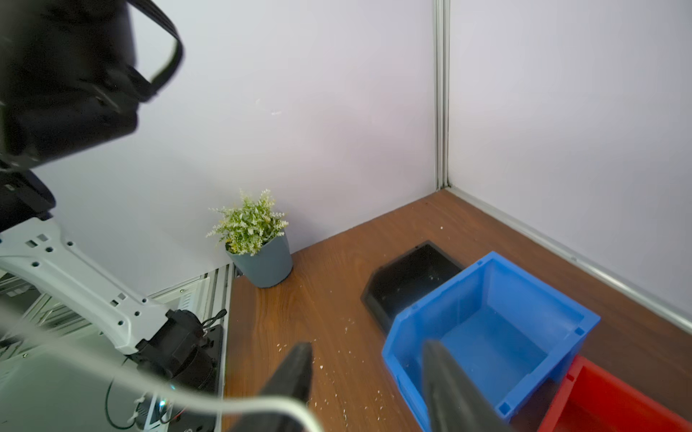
Query: Taking 1 m as the threshold, is the surface at (181, 298) beyond it from the camera?
a) Yes
b) No
Result: b
Query: Taking 0.34 m as the threshold, is the potted plant at (254, 239) beyond it from the camera?
a) No
b) Yes
Result: b
Query: Taking 0.2 m as the threshold, is the blue bin at (412, 328) beyond it from the camera?
a) Yes
b) No
Result: a
Query: Taking 0.52 m as the threshold, is the surface at (464, 175) beyond it from the camera?
a) Yes
b) No
Result: a
Query: Taking 1 m as the threshold, is the surface at (223, 195) beyond it from the camera?
a) No
b) Yes
Result: a
Query: Taking 1 m as the threshold, is the surface at (282, 283) beyond it from the camera?
a) Yes
b) No
Result: b
Query: Please tell me the depth of the surface at (338, 360) as seen from the camera.
a) 0.795 m
b) 0.442 m
Result: b
